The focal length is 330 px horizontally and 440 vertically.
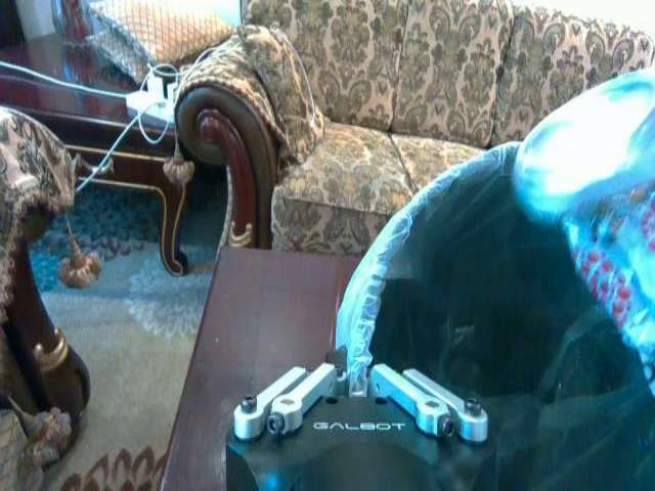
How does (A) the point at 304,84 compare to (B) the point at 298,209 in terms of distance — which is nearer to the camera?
(B) the point at 298,209

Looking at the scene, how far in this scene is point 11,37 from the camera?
62.45 inches

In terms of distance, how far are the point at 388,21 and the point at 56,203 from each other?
4.510ft

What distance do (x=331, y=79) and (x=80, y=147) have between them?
1013 mm

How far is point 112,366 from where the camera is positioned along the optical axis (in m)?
1.107

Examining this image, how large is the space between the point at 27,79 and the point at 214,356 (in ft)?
4.219

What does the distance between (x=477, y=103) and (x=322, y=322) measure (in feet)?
4.610

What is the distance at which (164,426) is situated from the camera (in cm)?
100.3

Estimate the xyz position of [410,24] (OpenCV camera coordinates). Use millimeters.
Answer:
(369, -779, 1548)

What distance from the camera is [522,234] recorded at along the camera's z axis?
278mm

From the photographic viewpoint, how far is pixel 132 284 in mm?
1339

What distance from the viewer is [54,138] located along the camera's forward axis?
75.3 cm

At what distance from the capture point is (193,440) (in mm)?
463

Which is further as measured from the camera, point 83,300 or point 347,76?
point 347,76

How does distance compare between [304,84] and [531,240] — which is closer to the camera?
[531,240]

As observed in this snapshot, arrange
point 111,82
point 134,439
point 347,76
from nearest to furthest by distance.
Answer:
point 134,439 < point 111,82 < point 347,76

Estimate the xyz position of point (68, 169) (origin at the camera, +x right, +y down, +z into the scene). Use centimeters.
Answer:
(-62.8, -13.6, 78.3)

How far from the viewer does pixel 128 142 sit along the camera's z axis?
115.0 cm

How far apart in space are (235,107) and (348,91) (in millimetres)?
675

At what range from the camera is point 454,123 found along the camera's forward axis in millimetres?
1656

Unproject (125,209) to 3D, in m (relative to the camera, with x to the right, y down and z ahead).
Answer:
(-1.019, -0.135, 1.625)

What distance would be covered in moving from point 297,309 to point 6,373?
1.986ft

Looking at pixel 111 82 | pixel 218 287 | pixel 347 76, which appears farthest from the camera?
pixel 347 76
